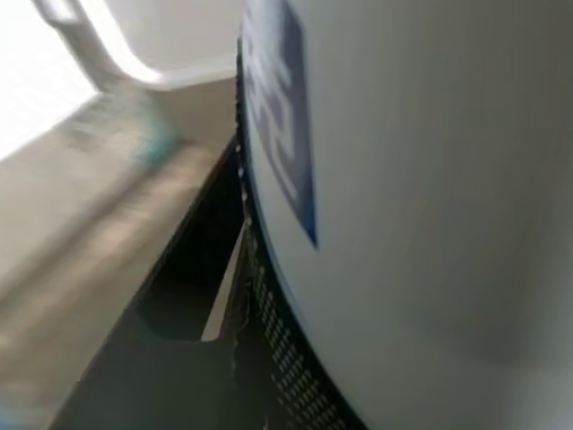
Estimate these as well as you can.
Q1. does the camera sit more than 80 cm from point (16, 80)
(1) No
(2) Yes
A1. 1

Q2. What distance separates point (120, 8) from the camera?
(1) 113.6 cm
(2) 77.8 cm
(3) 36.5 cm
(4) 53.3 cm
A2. 3

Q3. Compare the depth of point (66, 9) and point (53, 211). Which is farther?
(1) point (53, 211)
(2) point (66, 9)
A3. 1

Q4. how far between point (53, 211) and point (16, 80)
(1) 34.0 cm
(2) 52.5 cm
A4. 2

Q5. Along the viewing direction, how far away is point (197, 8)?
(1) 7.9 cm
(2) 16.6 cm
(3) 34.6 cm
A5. 3

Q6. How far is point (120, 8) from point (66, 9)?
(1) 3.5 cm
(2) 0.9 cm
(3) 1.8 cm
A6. 1

